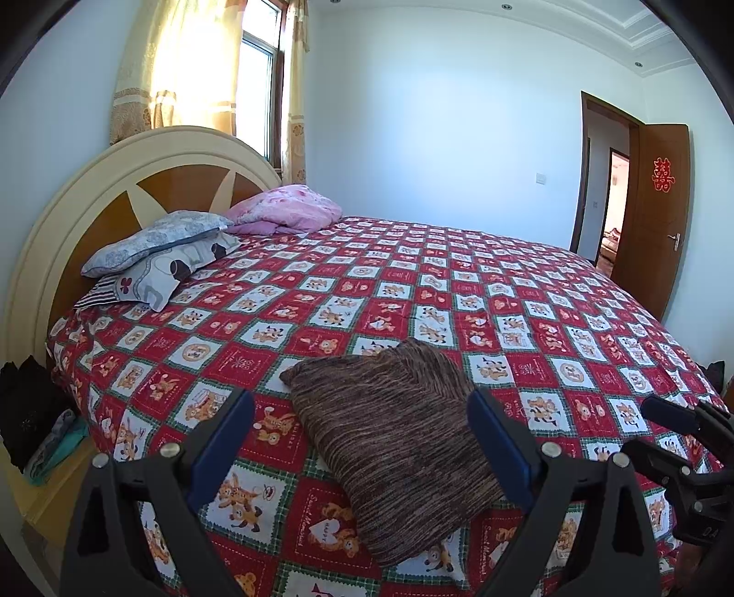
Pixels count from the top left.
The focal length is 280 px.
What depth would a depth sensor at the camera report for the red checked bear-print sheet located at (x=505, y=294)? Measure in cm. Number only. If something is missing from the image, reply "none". 66.1
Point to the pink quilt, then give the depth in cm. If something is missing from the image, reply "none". (x=289, y=207), 118.2 cm
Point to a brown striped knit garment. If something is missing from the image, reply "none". (x=395, y=441)
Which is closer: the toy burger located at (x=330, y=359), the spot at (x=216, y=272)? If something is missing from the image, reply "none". none
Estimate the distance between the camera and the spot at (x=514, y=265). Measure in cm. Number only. 90.8
